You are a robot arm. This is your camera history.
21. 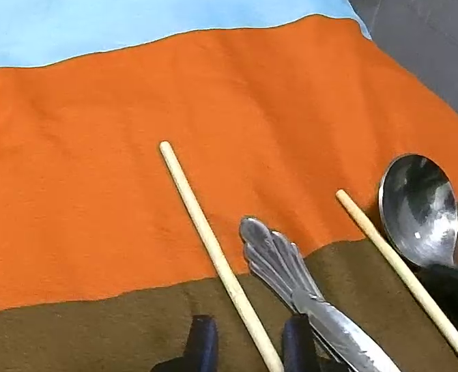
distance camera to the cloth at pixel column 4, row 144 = 0.167 m
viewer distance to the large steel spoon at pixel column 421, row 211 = 0.148 m
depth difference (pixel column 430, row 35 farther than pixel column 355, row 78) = 0.529 m
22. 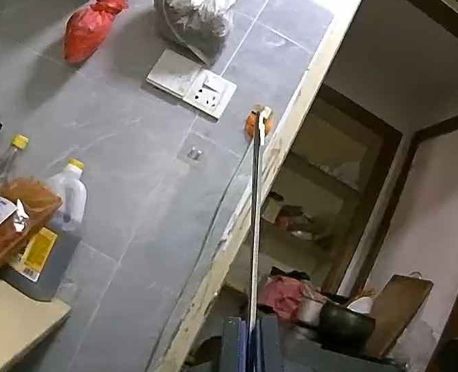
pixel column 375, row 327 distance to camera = 1.501 m
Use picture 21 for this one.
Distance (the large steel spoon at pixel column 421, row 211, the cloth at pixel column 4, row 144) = 0.176 m
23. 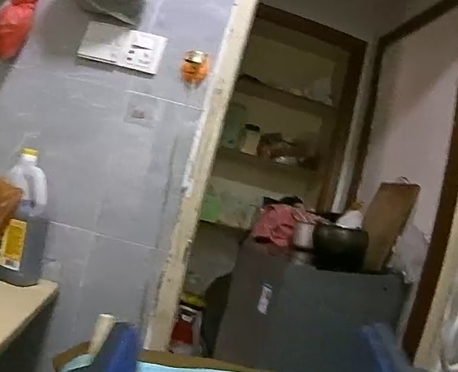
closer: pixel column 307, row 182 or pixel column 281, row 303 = Pixel column 281, row 303
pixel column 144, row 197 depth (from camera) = 0.836 m
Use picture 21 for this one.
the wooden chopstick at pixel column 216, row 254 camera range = 0.140 m
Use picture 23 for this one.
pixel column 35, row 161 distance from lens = 0.789 m
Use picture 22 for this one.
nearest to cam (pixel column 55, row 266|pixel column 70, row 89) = Pixel column 55, row 266
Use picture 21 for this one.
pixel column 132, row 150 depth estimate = 0.172 m
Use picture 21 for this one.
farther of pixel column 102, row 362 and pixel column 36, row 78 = Pixel column 36, row 78
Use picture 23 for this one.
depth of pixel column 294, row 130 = 2.309 m
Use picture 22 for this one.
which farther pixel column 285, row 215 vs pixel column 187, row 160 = Pixel column 285, row 215
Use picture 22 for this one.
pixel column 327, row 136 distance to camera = 2.356 m
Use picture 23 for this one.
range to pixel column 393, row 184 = 1.663 m
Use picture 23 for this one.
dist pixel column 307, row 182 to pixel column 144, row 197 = 1.576 m
